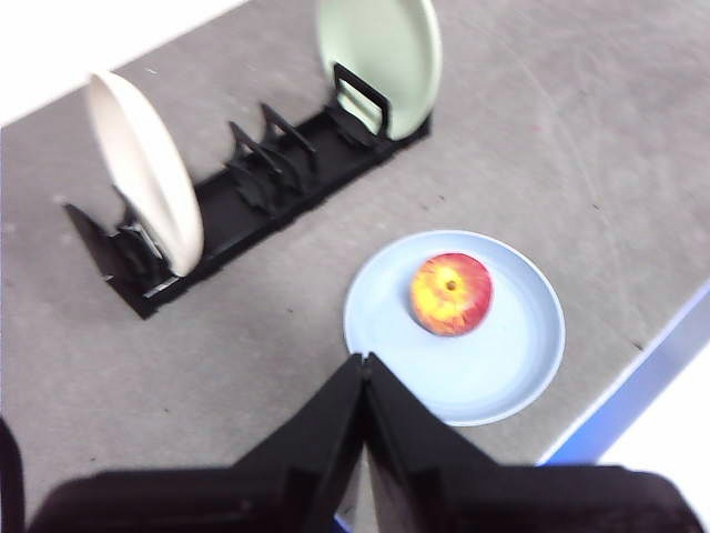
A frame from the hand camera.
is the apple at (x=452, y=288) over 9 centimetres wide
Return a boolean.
False
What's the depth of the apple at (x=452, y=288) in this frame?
Approximately 45.3 centimetres.
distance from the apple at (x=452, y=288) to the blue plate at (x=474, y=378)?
Around 8.4 centimetres, point to point.
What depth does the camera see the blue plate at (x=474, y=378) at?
It's about 45.5 centimetres away.
